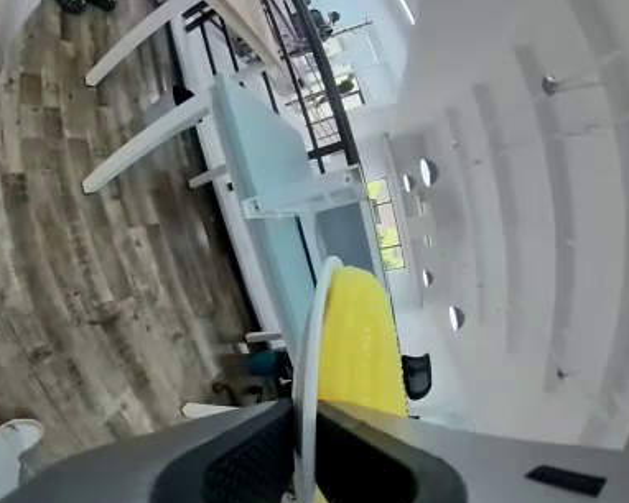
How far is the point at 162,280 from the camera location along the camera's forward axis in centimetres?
109.3

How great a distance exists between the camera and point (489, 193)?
15.415 feet

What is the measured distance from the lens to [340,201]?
746 mm

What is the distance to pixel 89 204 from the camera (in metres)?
0.805

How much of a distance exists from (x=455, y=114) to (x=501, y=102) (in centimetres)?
155.7

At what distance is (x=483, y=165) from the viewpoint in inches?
183.07

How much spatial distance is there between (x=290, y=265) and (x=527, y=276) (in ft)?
17.170

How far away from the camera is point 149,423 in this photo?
2.548ft

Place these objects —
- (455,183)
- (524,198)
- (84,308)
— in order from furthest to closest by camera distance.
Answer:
(455,183), (524,198), (84,308)

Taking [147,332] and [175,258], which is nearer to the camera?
[147,332]

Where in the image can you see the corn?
(363,346)

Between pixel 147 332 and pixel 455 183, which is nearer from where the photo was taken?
pixel 147 332

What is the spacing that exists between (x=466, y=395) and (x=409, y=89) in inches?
253.58

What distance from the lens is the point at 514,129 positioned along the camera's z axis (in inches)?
134.90

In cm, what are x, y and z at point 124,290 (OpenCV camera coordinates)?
(-80.2, 14.5, 88.2)

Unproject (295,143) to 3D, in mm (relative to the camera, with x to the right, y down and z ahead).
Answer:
(-82, -486, 1090)

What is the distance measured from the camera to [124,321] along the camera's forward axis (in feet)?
2.762

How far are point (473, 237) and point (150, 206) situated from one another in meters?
6.624
